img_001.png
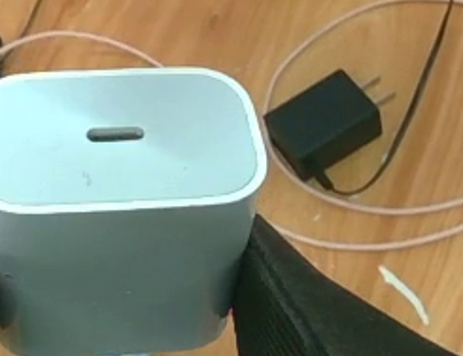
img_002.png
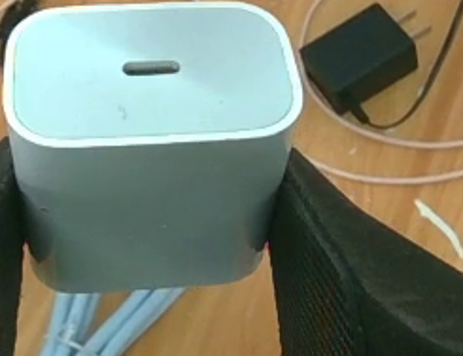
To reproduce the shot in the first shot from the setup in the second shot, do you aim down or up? up
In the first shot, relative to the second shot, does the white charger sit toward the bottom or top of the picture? bottom
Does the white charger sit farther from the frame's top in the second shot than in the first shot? no
